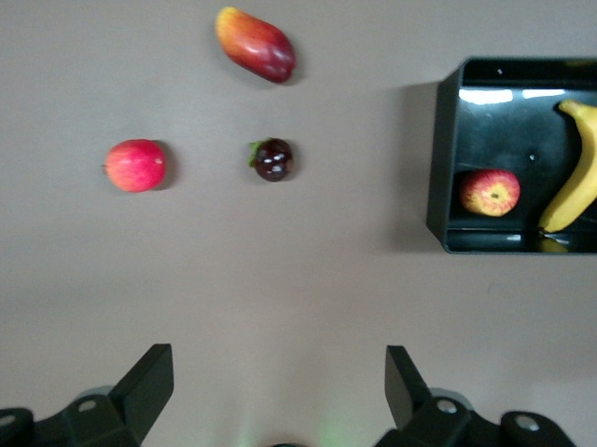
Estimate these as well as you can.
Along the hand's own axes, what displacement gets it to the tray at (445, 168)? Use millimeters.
198 right, 113 up, 318 forward
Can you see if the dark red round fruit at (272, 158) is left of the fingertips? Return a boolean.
True
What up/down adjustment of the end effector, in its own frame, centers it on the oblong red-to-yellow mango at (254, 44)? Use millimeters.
270 up
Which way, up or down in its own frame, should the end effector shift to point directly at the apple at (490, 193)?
up
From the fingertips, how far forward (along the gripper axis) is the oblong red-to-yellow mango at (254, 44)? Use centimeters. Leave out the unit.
32.1
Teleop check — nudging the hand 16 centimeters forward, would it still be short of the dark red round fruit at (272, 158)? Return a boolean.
True
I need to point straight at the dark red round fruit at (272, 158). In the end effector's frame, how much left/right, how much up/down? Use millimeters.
30 left, 127 up
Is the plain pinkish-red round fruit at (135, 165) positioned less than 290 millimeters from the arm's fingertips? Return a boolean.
False
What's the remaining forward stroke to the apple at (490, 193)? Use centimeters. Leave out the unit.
33.4
